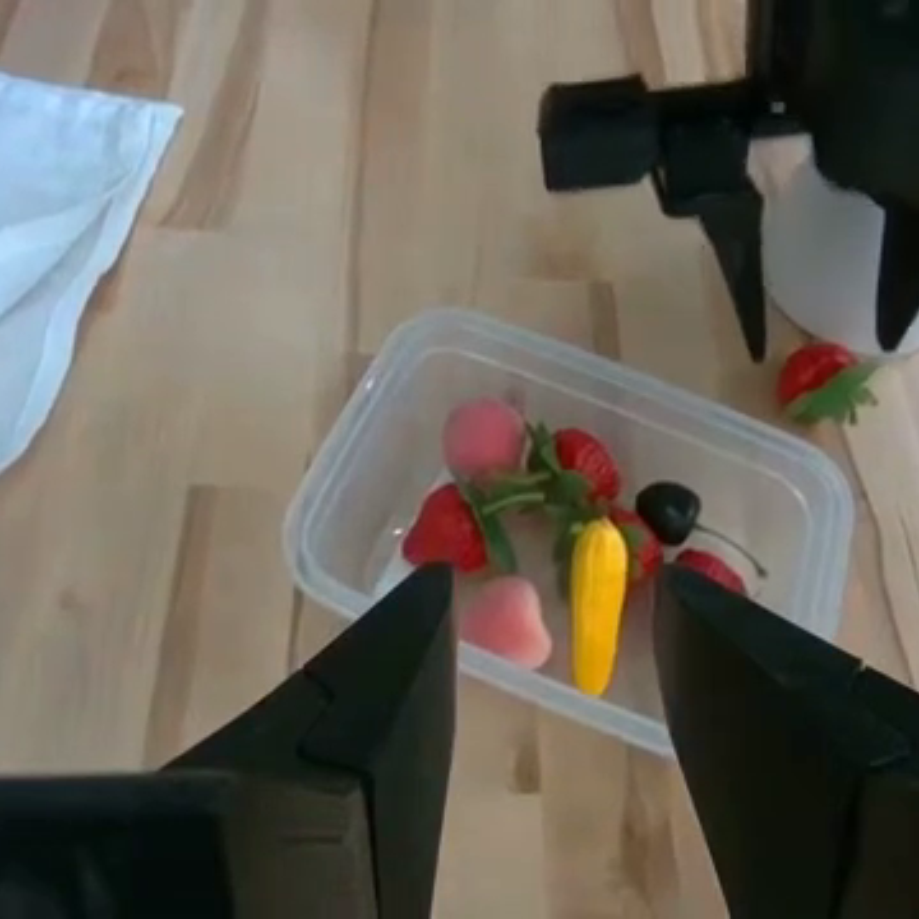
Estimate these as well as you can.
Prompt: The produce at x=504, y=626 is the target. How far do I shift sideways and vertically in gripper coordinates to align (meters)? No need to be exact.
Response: Left by 0.01 meters, then down by 0.10 meters

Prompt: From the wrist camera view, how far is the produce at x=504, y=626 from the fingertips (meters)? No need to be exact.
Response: 0.18 meters

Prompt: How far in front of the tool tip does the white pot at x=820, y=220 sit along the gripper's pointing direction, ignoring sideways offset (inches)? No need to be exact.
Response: 11 inches

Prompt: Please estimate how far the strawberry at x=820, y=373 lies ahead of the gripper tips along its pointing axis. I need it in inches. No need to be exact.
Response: 10 inches

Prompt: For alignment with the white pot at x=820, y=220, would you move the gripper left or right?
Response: Right

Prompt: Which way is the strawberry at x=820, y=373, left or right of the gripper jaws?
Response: Right

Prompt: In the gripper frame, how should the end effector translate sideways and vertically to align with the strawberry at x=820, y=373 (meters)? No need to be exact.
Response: Right by 0.13 meters, then down by 0.03 meters

